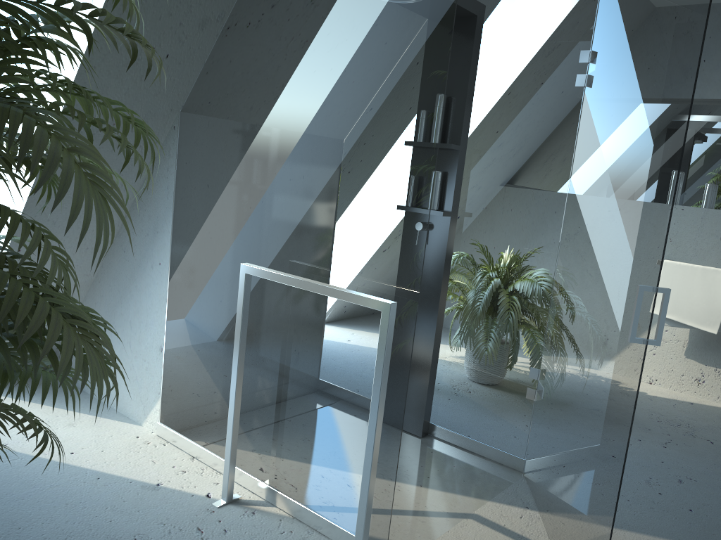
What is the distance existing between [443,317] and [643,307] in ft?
4.39

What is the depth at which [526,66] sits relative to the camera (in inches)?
103

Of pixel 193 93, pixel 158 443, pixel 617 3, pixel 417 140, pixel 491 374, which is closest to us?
pixel 417 140

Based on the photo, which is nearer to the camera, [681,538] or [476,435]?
[681,538]

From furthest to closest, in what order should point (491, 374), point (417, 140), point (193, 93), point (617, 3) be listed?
point (491, 374)
point (193, 93)
point (617, 3)
point (417, 140)

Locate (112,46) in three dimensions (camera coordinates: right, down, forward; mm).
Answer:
(-832, -750, 2094)

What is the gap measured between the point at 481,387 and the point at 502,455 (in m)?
0.31

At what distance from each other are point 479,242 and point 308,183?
1.03 meters

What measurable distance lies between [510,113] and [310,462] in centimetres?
164

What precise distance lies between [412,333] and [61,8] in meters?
1.19

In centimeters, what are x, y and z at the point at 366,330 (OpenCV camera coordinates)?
(2, 19, 193)

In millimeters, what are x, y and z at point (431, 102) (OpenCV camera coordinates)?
(197, -468, 1741)

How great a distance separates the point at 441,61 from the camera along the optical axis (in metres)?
1.72

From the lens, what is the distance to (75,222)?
8.56ft

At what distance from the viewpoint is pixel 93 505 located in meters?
2.10

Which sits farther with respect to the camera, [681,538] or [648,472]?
[648,472]

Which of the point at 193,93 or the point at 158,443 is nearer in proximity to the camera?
the point at 193,93

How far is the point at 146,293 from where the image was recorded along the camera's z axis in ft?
8.79

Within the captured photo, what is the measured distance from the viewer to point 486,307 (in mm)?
2781

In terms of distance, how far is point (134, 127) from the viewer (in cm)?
136

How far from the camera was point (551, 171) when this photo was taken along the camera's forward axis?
2565 millimetres

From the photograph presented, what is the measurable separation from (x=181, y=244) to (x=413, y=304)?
1.13m

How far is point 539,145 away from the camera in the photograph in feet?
8.50
